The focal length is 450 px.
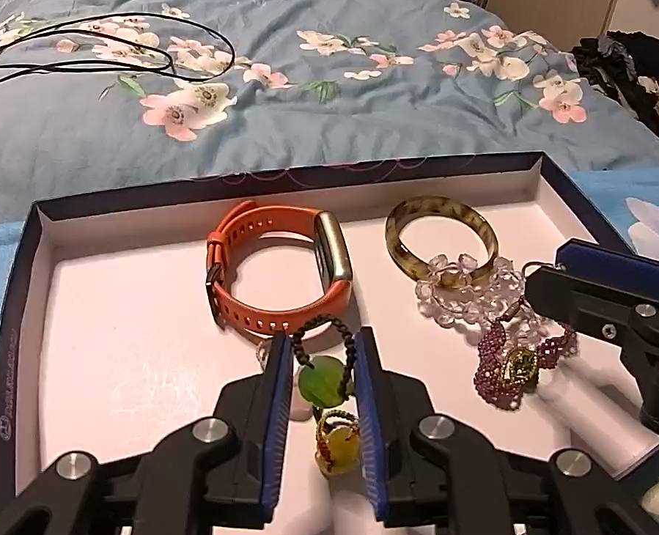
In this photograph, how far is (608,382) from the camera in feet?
0.613

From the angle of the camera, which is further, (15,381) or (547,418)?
(547,418)

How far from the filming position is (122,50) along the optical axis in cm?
52.1

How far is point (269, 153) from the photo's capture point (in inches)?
17.16

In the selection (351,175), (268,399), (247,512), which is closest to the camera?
(247,512)

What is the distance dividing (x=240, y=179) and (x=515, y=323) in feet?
0.486

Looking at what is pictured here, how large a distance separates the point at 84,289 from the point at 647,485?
10.86 inches

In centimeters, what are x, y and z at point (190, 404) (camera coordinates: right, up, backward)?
(-5.3, -5.4, -16.3)

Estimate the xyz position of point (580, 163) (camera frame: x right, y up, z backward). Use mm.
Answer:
(329, 128, -511)

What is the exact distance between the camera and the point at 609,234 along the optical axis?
0.729ft

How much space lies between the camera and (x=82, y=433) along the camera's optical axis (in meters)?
0.146

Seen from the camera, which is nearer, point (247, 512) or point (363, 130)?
point (247, 512)

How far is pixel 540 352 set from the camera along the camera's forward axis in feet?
0.622

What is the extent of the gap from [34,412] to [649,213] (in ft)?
1.328

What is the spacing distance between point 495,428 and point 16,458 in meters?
0.182

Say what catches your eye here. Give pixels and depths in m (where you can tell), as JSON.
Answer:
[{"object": "orange smartwatch", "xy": [278, 266], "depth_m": 0.213}, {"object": "yellow ring", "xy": [339, 448]}, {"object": "clear crystal bead bracelet", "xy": [457, 300]}, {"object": "amber bangle", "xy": [439, 236]}, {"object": "blue floral duvet", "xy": [244, 61]}, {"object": "black cord", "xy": [322, 385]}]

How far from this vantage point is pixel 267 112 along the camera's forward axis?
507 mm

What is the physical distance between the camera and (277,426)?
8.9 centimetres
